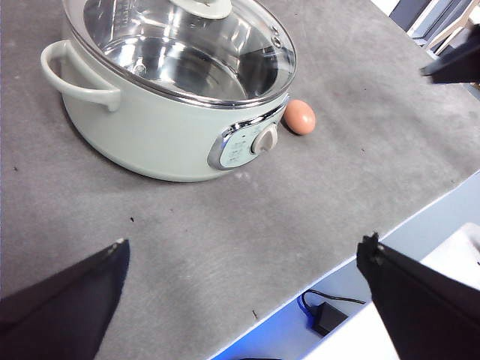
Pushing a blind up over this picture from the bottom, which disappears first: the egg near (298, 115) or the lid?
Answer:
the egg
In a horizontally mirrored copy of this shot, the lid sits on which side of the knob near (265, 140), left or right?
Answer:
right
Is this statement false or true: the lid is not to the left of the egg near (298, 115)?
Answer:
false
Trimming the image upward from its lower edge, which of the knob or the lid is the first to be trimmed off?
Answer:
the knob
